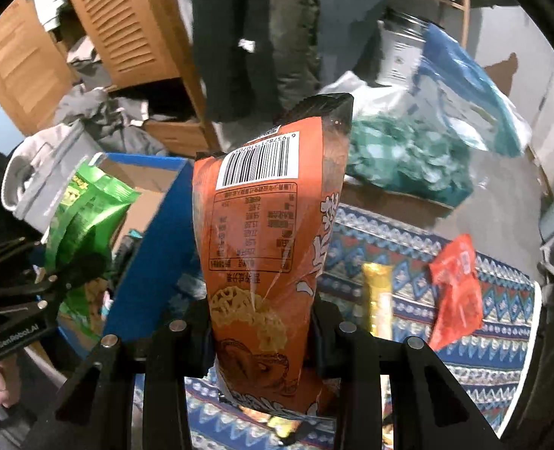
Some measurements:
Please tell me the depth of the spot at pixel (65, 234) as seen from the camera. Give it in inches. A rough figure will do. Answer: 4 inches
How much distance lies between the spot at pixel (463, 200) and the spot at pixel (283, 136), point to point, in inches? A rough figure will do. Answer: 20 inches
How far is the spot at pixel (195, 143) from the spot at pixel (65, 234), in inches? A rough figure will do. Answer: 32 inches
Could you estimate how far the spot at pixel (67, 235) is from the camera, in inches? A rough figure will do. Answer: 5 inches
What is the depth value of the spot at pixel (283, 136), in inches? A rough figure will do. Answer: 3 inches
